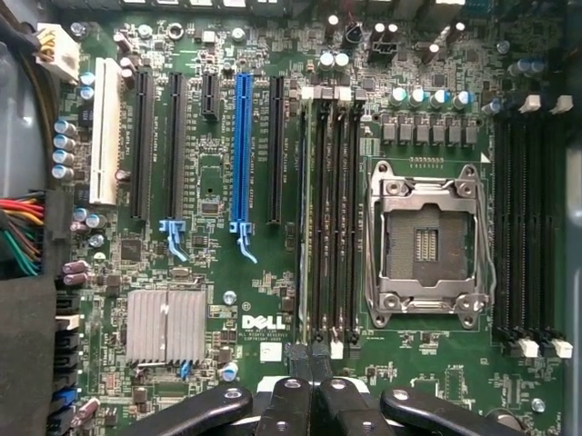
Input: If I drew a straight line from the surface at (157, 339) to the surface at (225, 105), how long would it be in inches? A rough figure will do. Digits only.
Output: 6
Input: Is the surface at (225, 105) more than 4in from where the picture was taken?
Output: yep
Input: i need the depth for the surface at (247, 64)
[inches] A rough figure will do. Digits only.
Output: 9
